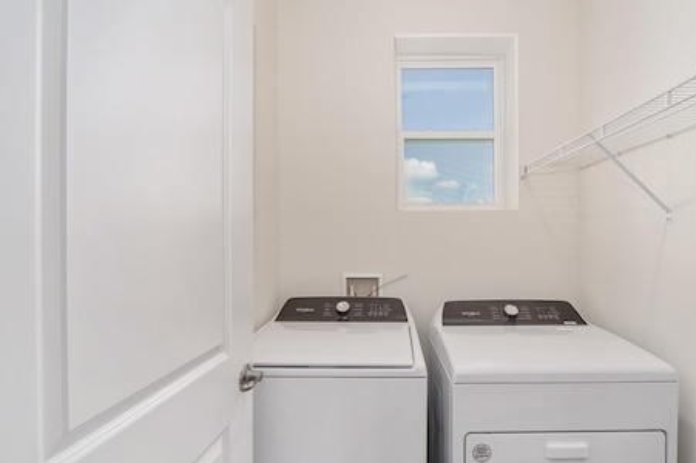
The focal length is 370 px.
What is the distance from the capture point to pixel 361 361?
1206 mm

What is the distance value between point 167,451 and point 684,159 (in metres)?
1.63

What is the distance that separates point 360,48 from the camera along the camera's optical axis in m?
1.98

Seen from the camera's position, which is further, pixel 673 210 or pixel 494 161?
pixel 494 161

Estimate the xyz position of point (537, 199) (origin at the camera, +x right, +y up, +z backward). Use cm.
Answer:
(102, 17, -187)

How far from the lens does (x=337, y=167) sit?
2.00m

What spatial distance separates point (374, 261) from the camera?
6.41ft

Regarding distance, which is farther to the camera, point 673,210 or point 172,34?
point 673,210

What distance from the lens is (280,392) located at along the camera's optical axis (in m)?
1.21

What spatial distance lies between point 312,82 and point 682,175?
5.48 feet

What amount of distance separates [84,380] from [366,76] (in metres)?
1.80

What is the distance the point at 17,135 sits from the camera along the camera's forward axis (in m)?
0.50

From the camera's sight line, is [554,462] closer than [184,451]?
No

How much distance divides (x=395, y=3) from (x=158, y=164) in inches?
67.5

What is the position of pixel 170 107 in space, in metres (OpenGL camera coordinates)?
(-0.34, 0.24, -0.79)

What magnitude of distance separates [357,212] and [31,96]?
153cm

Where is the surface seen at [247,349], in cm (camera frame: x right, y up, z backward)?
(-28, -35, -115)

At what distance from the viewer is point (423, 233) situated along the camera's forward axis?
6.33ft

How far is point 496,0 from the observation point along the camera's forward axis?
1.89 meters

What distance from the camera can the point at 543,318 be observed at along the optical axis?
1.60 metres

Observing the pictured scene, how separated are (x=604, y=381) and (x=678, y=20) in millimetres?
1211

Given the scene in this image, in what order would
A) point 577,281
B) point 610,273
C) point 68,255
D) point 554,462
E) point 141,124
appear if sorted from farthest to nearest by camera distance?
point 577,281, point 610,273, point 554,462, point 141,124, point 68,255

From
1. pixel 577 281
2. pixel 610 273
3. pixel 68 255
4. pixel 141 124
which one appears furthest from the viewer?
pixel 577 281
